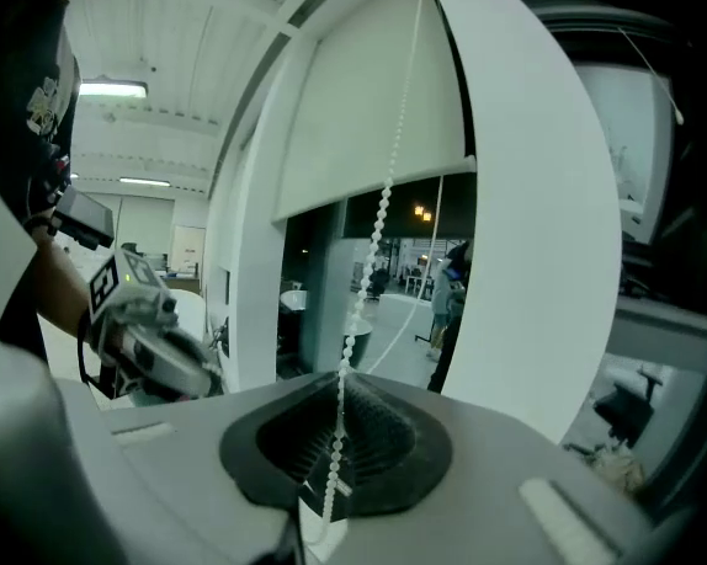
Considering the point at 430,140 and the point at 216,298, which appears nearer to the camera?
the point at 430,140

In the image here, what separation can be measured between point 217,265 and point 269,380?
1.704 meters

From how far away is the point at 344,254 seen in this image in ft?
3.286

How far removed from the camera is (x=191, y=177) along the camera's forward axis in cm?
274.2

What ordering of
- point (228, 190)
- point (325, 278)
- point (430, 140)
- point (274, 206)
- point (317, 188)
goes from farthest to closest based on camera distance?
point (228, 190)
point (325, 278)
point (274, 206)
point (317, 188)
point (430, 140)

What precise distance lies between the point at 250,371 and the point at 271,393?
2.777 feet

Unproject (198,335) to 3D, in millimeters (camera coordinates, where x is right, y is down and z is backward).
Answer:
(-1008, 348, -972)

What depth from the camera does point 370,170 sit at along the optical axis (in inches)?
13.34

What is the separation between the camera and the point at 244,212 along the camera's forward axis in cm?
62.9

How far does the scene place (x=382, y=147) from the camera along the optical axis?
0.315m

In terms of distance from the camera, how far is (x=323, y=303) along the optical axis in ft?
3.123

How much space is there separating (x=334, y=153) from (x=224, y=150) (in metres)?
2.802

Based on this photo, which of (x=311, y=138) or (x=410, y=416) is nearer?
(x=410, y=416)

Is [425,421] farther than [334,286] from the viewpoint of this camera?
No

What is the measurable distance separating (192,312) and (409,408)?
175.1 cm

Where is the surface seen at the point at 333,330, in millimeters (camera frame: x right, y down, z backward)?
(-113, 270, -1017)

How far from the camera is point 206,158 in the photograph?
228.4 centimetres

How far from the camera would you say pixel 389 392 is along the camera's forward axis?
83 millimetres

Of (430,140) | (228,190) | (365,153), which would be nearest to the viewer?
(430,140)

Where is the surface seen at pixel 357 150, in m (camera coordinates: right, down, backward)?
(0.012, -0.295, -0.366)

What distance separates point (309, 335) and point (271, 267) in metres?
0.459

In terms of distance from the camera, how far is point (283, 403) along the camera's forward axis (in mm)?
67

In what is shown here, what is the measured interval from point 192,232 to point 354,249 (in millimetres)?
5007
